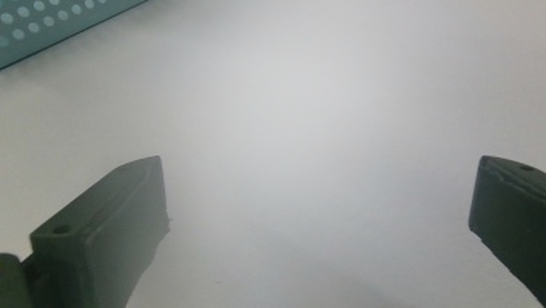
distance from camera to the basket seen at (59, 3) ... 34 cm
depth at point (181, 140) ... 22 cm
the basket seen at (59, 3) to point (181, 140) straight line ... 24 cm
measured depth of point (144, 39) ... 33 cm
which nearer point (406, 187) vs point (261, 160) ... point (406, 187)
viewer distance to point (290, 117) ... 22 cm
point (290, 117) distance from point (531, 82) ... 16 cm
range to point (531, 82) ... 21 cm
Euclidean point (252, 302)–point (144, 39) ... 29 cm
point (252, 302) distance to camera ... 14 cm
